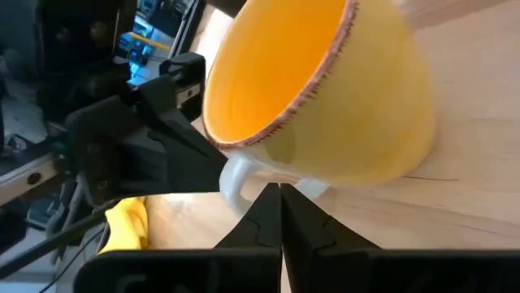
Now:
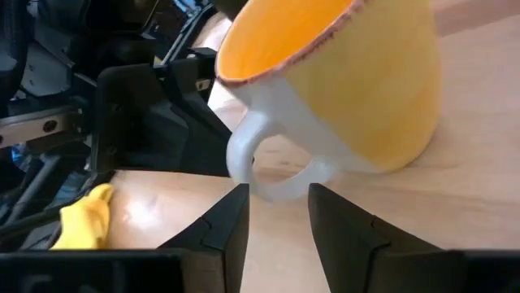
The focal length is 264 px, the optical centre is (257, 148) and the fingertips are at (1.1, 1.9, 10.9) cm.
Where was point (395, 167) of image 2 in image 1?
[391, 179]
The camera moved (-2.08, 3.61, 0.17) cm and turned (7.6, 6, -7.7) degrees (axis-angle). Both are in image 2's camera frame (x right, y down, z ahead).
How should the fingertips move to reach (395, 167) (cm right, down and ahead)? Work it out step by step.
Same point in image 1: (391, 179)
Lens distortion: small
With the camera's turn undone = (391, 179) rotated by (-7.6, -6, 7.7) degrees = (354, 229)
Parallax in y = 229 - 167 = 62 px
Pixels from centre = 229 - 148 = 81 px
Depth = (focal length × move down - pixels from centre × move ahead) / parallax = (264 × 3.61 - 81 × 0.17) / 62 = (953.04 - 13.77) / 62 = 939.27 / 62 = 15.1 cm
Right of the camera = (x - centre x) × depth / focal length = (395 - 257) × 15.1 / 264 = 7.9 cm
Down from the camera = (y - centre y) × depth / focal length = (167 - 148) × 15.1 / 264 = 1.1 cm
From the fingertips = (right, down, depth) - fingertips = (7.9, 1.1, 15.1) - (1.1, 1.9, 10.9) = (6.8, -0.8, 4.2) cm
Between the fingers? no
